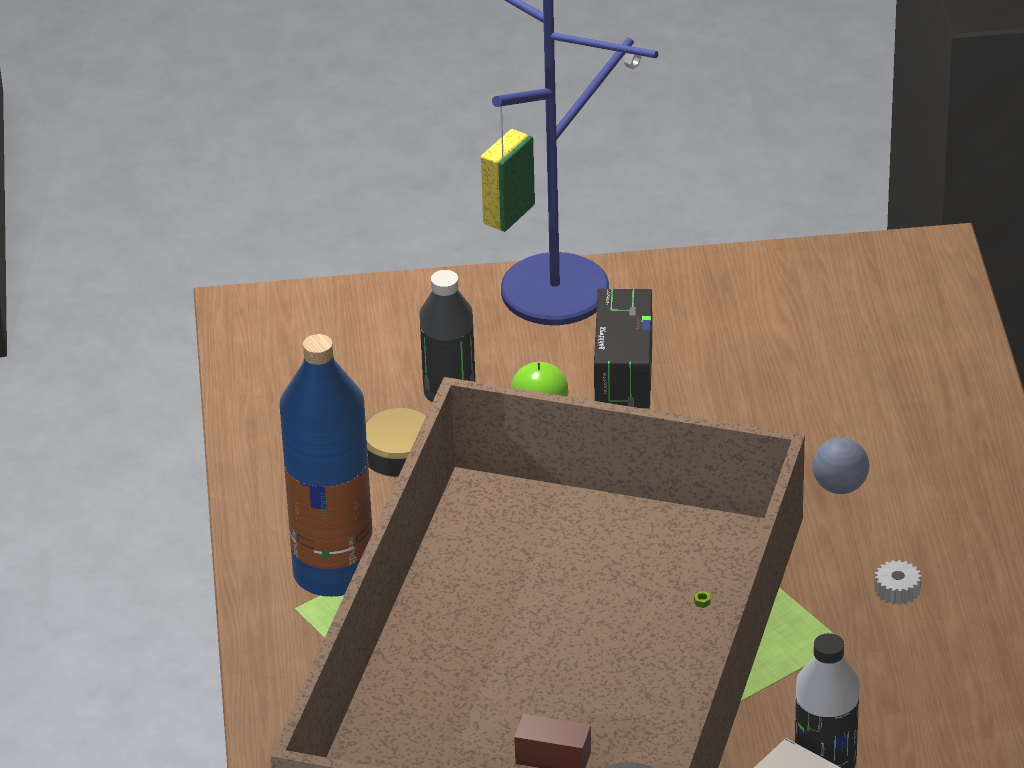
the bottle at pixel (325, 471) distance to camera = 4.29 m
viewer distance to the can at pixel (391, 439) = 4.55 m
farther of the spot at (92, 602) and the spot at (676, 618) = The spot at (92, 602)
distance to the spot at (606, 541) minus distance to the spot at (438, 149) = -2.01 m
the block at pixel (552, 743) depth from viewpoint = 4.17 m
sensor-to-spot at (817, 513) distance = 4.49 m
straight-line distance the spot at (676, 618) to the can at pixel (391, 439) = 0.40 m
